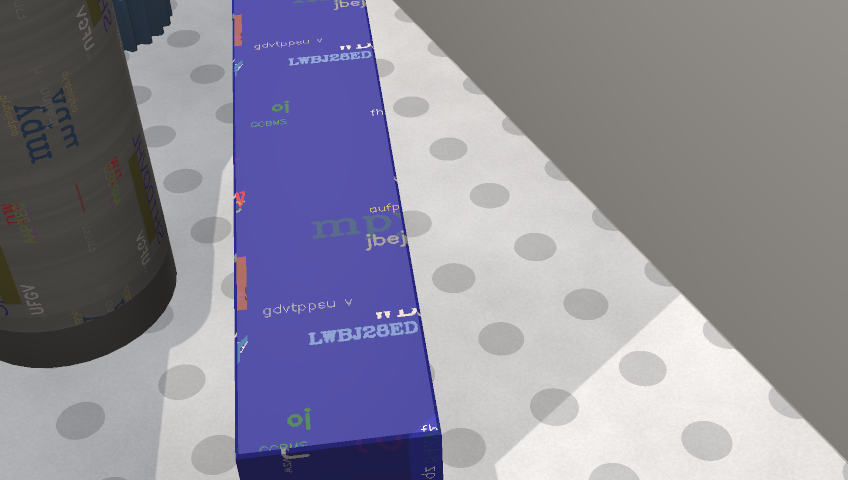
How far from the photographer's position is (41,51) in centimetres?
27.4

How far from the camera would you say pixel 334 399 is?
27.1cm

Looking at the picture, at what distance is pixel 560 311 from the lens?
1.134 feet

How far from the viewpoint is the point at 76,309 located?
0.323 metres

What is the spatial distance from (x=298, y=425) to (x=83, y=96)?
99mm

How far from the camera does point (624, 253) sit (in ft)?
1.193

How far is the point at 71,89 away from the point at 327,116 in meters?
0.090

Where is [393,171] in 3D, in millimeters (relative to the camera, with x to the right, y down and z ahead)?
(-9, -20, 334)

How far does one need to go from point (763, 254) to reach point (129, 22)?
0.446 metres

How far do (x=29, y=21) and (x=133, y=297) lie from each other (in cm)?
9.5

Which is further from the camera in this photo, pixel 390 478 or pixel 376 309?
pixel 376 309

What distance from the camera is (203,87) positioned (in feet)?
1.444

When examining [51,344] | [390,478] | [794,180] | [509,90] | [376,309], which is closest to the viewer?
[390,478]

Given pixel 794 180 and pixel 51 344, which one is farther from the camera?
pixel 794 180

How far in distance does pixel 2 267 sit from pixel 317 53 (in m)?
0.126

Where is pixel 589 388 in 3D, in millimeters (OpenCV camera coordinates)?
(46, 41, 323)

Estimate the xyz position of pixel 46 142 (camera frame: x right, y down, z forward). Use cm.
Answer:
(-9.4, -2.4, 28.8)

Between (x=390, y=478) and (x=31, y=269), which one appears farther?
(x=31, y=269)

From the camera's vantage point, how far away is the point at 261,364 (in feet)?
0.920

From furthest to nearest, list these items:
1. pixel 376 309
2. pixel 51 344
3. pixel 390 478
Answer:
1. pixel 51 344
2. pixel 376 309
3. pixel 390 478

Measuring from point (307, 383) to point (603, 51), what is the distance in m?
0.602

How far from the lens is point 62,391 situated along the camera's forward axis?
329 millimetres

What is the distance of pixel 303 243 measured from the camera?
1.025 ft
